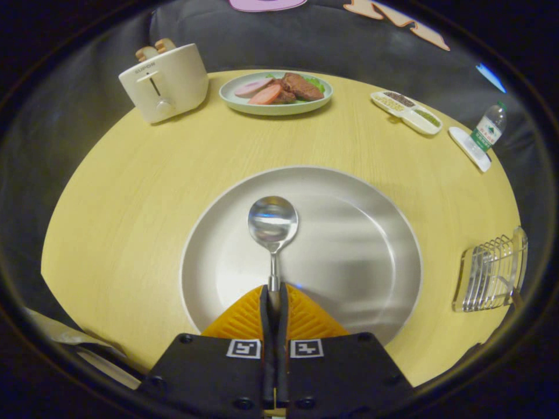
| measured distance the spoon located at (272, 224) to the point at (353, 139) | 20 centimeters. |
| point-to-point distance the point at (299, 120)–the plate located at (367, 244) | 23 centimeters. |
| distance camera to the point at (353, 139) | 25 centimeters. |
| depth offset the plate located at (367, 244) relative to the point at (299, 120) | -10 centimeters. |
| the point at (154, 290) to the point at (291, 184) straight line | 21 centimeters. |
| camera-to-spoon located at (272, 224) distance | 17 centimeters. |
